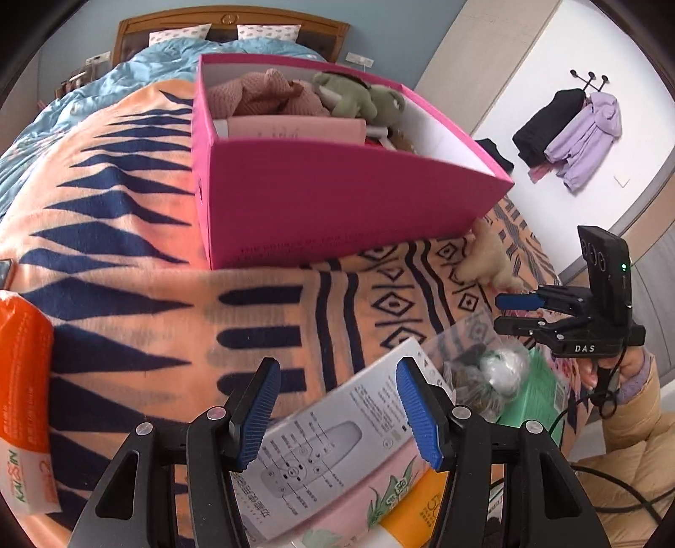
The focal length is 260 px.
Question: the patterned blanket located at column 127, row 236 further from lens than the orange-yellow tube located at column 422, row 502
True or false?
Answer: true

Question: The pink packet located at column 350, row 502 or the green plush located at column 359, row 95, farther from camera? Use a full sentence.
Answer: In terms of distance to the camera, between the pink packet located at column 350, row 502 and the green plush located at column 359, row 95 the larger belongs to the green plush.

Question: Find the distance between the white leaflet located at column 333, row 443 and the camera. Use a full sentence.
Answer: From the lens, the white leaflet located at column 333, row 443 is about 0.112 metres away.

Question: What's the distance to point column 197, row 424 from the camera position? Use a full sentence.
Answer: From where the picture was taken, point column 197, row 424 is about 0.065 metres away.

